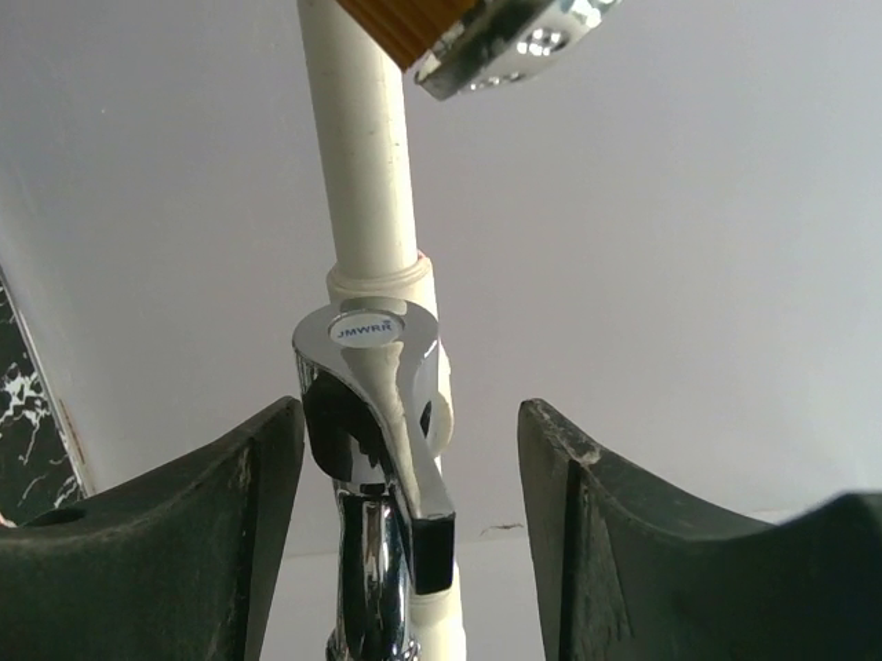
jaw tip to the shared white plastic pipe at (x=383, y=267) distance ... 4.4 cm
